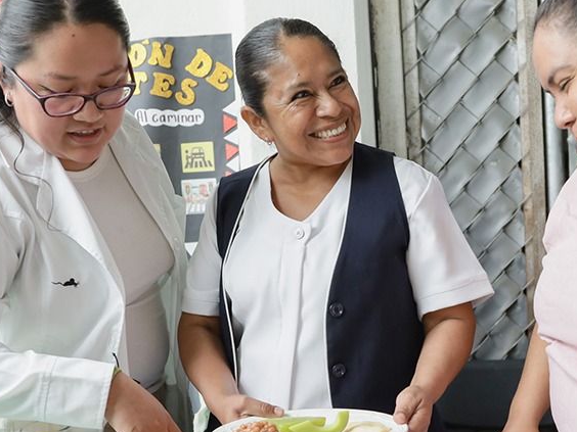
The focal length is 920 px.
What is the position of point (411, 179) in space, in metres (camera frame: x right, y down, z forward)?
(0.28, -0.08, 2.06)

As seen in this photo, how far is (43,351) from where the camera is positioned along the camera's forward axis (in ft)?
6.11

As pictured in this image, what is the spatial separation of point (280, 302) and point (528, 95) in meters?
1.39

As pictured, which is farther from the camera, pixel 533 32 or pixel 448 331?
pixel 448 331

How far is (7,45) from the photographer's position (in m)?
1.84

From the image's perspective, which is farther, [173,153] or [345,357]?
[173,153]

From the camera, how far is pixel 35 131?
1857 millimetres

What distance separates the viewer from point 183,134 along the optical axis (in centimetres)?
333

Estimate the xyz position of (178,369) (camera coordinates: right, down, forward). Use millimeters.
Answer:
(-266, 372, 2214)

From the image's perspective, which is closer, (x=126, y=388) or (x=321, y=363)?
(x=126, y=388)

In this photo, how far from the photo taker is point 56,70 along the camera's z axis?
178cm

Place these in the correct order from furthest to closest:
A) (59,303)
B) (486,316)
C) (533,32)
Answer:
(486,316)
(59,303)
(533,32)

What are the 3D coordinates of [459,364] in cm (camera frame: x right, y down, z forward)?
(37, 32, 195)

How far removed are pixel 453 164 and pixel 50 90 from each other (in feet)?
5.25

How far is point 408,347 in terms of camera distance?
205cm

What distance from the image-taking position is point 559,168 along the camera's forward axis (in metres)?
2.97

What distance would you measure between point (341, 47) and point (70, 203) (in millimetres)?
1341

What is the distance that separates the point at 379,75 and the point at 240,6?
508 millimetres

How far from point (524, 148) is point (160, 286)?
1433mm

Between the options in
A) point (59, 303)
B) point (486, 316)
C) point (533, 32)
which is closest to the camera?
point (533, 32)

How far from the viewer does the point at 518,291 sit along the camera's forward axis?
3.02m

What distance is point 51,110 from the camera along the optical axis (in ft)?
5.95

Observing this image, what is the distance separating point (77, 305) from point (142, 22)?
1.72 metres
